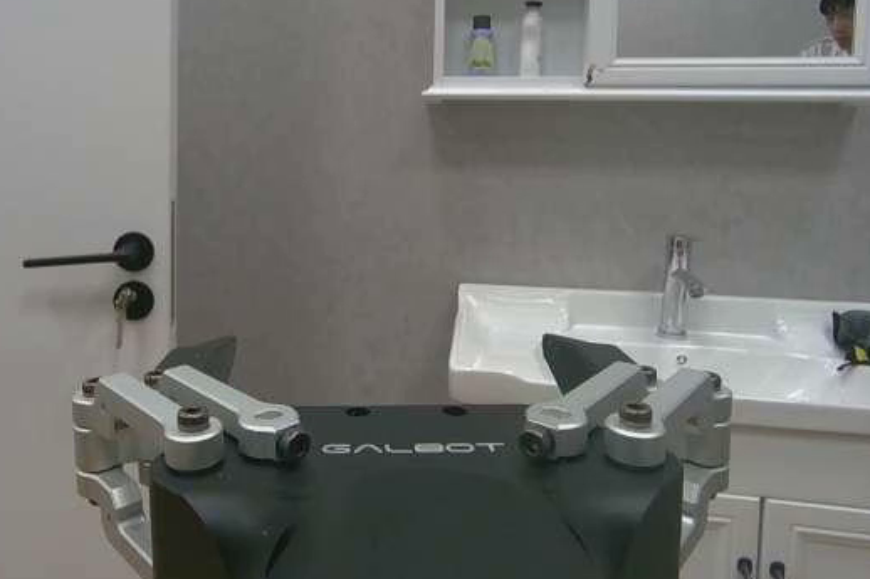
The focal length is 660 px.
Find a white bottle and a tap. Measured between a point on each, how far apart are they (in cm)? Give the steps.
White bottle: pixel (531, 20), depth ≈ 57.9 cm
Tap: pixel (681, 284), depth ≈ 54.3 cm
Gap across the image ≈ 25.5 cm
Depth gap = 57.9 - 54.3 = 3.6 cm
Total distance = √(gap across the image² + depth gap²) = √(25.5² + 3.6²) = 25.8 cm
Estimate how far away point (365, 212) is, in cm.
65.9
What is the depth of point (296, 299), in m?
0.676
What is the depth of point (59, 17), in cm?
55.0
